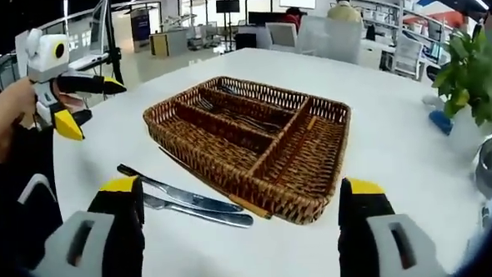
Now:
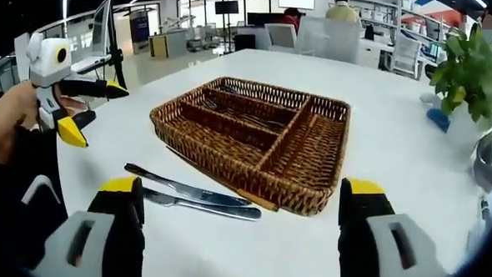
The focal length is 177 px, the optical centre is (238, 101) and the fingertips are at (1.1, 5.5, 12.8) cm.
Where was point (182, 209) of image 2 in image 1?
[173, 213]
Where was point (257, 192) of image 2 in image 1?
[249, 198]
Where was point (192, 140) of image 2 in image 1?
[183, 142]
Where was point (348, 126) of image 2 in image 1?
[347, 129]
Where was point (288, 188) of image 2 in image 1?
[281, 196]
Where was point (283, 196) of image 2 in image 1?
[277, 204]
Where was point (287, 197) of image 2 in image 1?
[280, 205]
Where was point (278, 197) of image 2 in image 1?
[272, 204]
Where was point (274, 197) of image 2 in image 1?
[267, 204]
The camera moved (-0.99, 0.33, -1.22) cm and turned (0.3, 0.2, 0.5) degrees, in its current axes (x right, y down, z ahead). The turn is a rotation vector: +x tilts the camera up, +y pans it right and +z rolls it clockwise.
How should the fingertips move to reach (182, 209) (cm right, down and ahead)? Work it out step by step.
Match in image 1: (173, 213)
Lens distortion: too large to triangulate
Depth ≈ 19.4 cm
Right of the camera ≈ -7.4 cm
Down from the camera ≈ 14.3 cm
Offset = (right, down, depth) - fingertips = (-7.4, 14.3, 19.4) - (1.1, 5.5, 12.8) = (-8.5, 8.8, 6.6) cm
If I closed now, would that point be between the fingertips? no
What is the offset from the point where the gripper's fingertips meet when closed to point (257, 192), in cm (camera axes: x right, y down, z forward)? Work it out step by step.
Match in image 1: (249, 198)
Lens distortion: too large to triangulate
Depth ≈ 20.7 cm
Right of the camera ≈ 2.4 cm
Down from the camera ≈ 11.7 cm
Offset = (right, down, depth) - fingertips = (2.4, 11.7, 20.7) - (1.1, 5.5, 12.8) = (1.3, 6.2, 7.9) cm
If I closed now, would that point be between the fingertips? no
